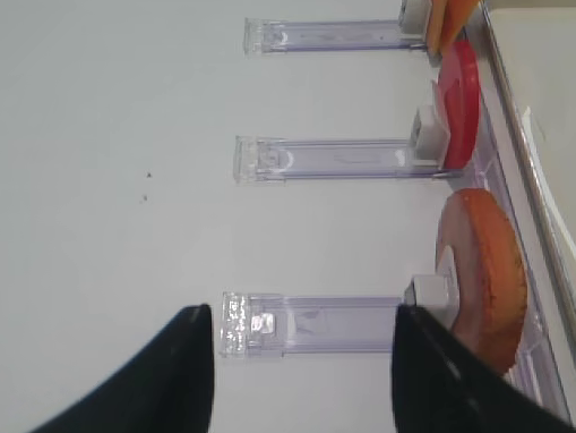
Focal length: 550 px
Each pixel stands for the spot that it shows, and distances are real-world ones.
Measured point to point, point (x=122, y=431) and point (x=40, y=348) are 30.0 centimetres apart.
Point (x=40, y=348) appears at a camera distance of 33.9 centimetres.
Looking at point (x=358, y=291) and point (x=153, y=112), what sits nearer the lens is point (x=358, y=291).
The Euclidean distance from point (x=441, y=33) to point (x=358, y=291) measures 21.8 centimetres.
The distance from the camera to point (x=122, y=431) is 7.2 centimetres.
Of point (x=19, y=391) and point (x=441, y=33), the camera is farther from point (x=441, y=33).
